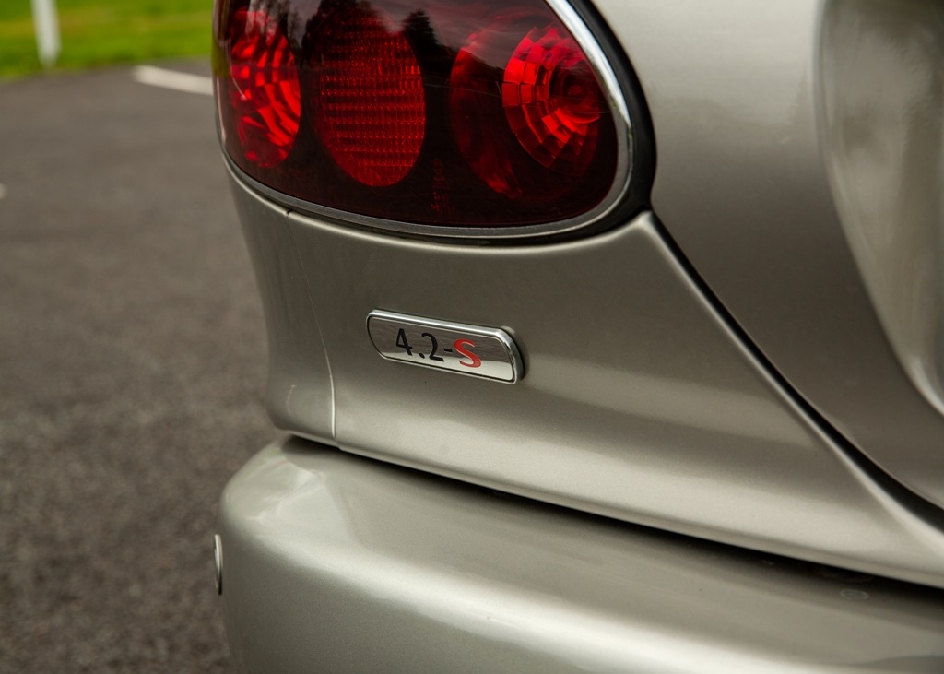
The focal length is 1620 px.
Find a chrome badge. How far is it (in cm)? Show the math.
Location: (444, 346)
Edges: (367, 326), (520, 362)
Size in the image = sqrt((520 - 367)**2 + (362 - 326)**2) = 157 px
True size ~ 9.9 cm
Distance = focal length * true size / size in the image = 1620 * 9.9 / 157 = 102.2 cm
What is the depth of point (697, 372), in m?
0.948
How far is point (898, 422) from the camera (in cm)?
91.7
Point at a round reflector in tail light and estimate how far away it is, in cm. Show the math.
Location: (531, 112)
Edges: (495, 15), (571, 209)
Size in the image = sqrt((571 - 495)**2 + (209 - 15)**2) = 208 px
True size ~ 12.2 cm
Distance = focal length * true size / size in the image = 1620 * 12.2 / 208 = 95.0 cm
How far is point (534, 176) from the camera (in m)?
0.965
